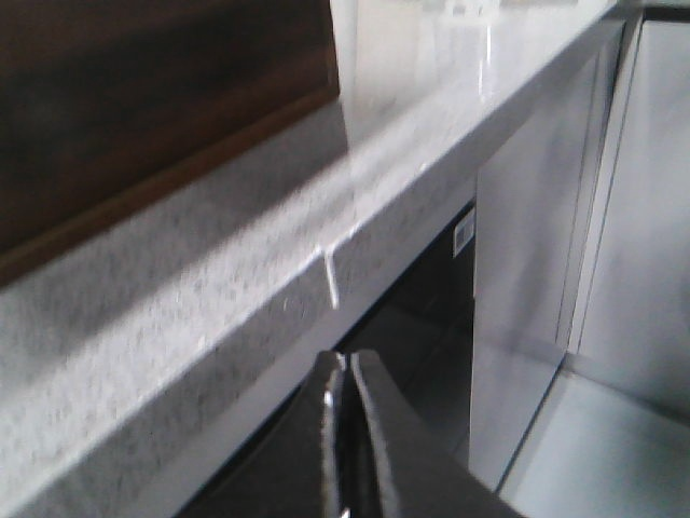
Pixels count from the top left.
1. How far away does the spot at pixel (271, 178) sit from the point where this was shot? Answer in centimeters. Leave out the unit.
32.9
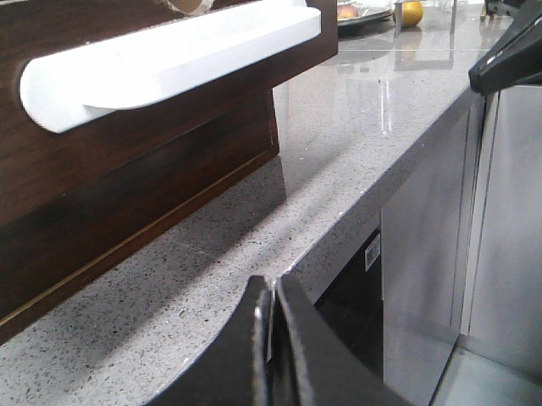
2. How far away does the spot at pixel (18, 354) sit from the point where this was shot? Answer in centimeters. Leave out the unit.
26.2
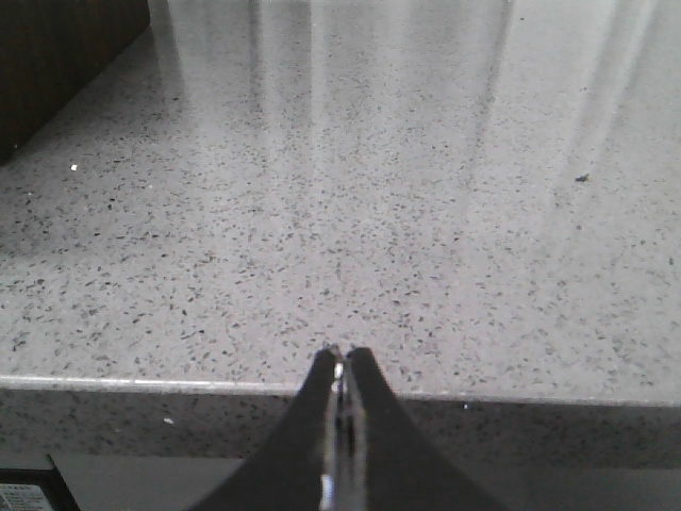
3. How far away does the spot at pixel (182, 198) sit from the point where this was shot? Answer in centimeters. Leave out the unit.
24.3
